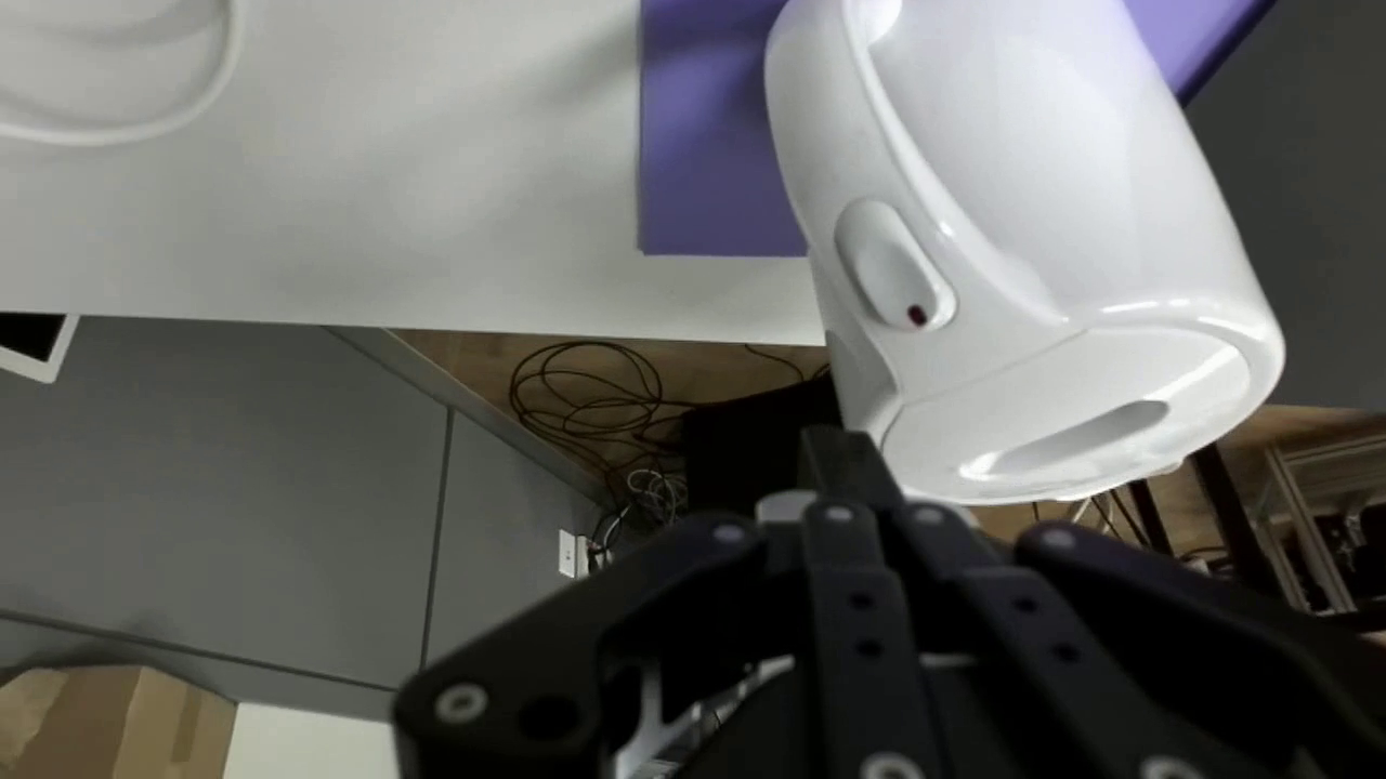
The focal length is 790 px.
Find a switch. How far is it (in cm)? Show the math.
Pixel: (893, 266)
Opposite edges: (845, 209), (931, 329)
Size in pixels = √((931 − 845)² + (329 − 209)²) = 148 px
Actual size ≈ 3.6 cm
Distance from the camera = focal length × actual size / size in pixels = 790 × 3.6 / 148 = 19.2 cm
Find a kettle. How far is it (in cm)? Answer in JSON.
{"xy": [1084, 161], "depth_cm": 21.0}
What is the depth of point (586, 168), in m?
0.373
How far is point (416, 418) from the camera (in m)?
1.668
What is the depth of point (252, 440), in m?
1.272
